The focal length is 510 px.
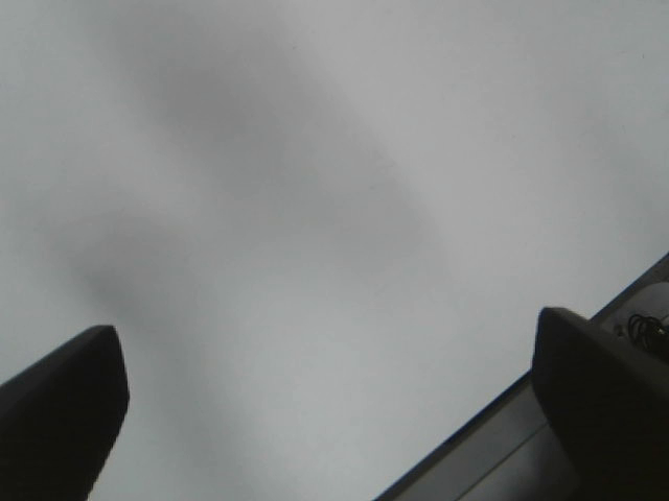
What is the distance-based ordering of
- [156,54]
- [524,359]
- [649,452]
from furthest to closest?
1. [524,359]
2. [156,54]
3. [649,452]

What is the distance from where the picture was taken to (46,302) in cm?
23.5

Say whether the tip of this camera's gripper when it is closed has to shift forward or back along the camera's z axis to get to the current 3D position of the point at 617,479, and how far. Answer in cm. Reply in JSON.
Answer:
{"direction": "back", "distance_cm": 2.8}

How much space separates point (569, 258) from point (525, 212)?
0.133ft

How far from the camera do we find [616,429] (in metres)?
0.092

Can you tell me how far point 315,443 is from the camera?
27.4cm

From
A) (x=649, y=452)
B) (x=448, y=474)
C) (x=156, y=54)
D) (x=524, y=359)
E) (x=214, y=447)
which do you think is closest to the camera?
(x=649, y=452)

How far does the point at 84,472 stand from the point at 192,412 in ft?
0.530

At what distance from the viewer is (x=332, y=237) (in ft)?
0.877

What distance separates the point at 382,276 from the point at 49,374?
198mm

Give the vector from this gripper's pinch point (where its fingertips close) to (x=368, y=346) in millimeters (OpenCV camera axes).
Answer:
(19, 32, 156)

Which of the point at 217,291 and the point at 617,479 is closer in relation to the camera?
the point at 617,479

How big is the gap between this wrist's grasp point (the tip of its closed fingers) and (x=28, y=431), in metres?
0.061

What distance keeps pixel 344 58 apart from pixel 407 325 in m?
0.145

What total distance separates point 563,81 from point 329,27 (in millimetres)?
139

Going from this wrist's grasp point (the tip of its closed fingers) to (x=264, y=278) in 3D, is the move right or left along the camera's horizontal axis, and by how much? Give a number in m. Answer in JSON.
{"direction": "left", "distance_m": 0.034}

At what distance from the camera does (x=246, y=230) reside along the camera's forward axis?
256 millimetres

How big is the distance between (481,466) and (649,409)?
1.529ft

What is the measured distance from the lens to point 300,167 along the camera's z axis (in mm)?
260

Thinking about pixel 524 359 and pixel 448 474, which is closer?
pixel 524 359

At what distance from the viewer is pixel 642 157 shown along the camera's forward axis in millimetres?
313

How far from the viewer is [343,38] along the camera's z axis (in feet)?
0.858

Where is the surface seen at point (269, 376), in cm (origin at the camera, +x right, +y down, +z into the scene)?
(-3.2, 7.6, 26.4)

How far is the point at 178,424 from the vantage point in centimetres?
25.5

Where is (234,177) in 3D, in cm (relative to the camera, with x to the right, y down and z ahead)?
(-4.8, -2.4, 25.2)

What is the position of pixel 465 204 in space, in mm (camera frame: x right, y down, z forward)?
(73, -13, 285)

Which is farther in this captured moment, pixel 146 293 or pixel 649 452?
pixel 146 293
